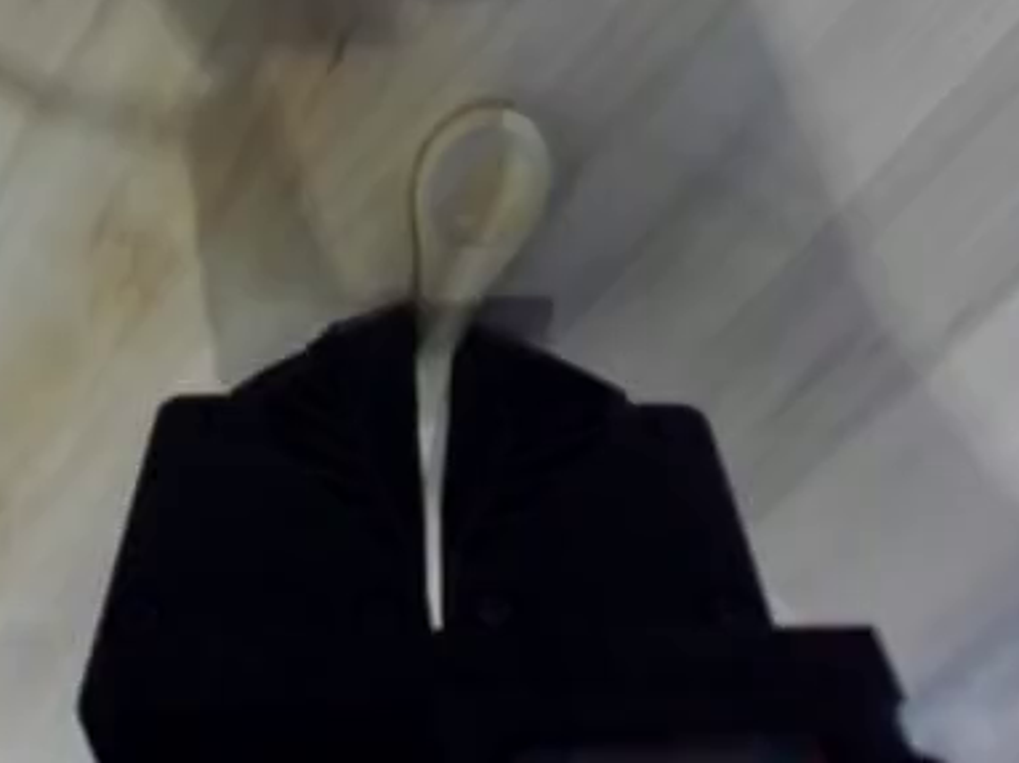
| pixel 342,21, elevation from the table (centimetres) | 0.0 |
